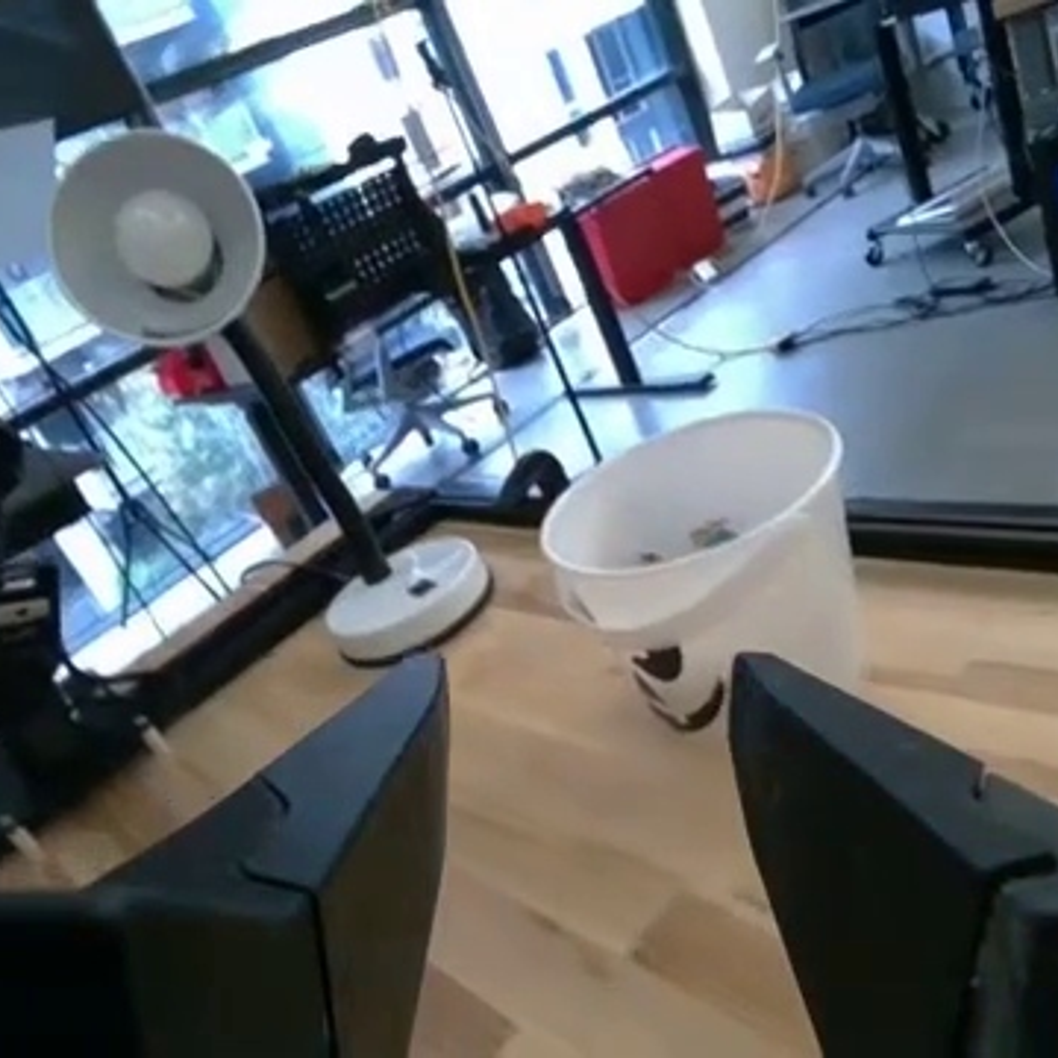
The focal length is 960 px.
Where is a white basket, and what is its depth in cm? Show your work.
Pixel: (709, 574)
Edges: (569, 610), (847, 533)
Size in the image = √((847 − 569)² + (610 − 533)²) = 288 px
Actual size ≈ 12.7 cm
Depth = focal length × actual size / size in the image = 960 × 12.7 / 288 = 42.3 cm
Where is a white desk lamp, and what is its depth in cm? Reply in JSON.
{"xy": [180, 251], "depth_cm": 60.1}
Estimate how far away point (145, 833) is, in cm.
61.8
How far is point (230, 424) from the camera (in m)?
3.522
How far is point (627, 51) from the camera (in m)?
4.663
